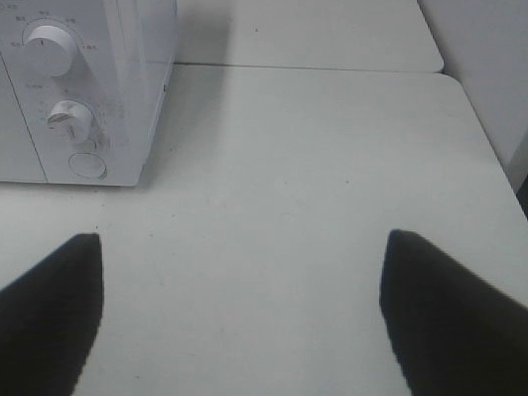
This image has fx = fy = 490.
The round dial at x=51, y=49 lies to the gripper's left.
Measured against the claw, the round button at x=86, y=165 lies left.
The remaining forward travel before the fingers are even with the round button at x=86, y=165 is 350 mm.
The fingertips would draw level with the round dial at x=51, y=49 after a forward move of 278 mm.
